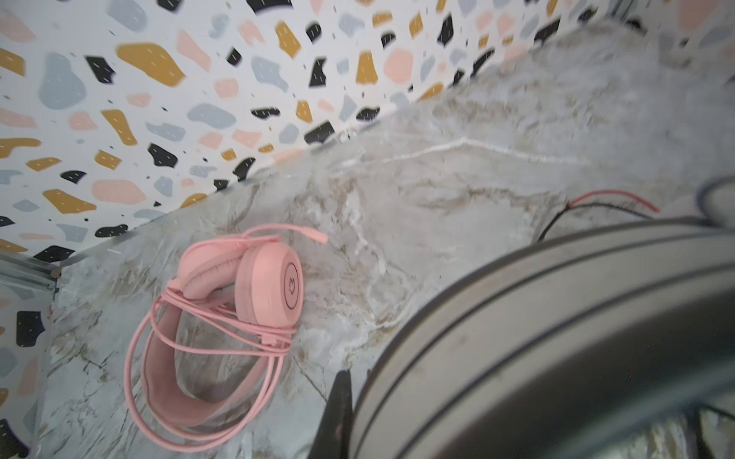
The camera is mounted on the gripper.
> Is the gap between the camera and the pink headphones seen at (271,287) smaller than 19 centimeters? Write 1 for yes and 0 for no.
0
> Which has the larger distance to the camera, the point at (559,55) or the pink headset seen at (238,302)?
The point at (559,55).
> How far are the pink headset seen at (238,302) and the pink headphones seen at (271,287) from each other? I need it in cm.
Roughly 3.6 centimeters.
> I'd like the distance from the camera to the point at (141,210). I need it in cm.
Roughly 44.6 centimeters.
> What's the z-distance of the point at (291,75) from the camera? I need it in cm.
Roughly 38.9 centimeters.
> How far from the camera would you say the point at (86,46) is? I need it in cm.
Roughly 28.0 centimeters.
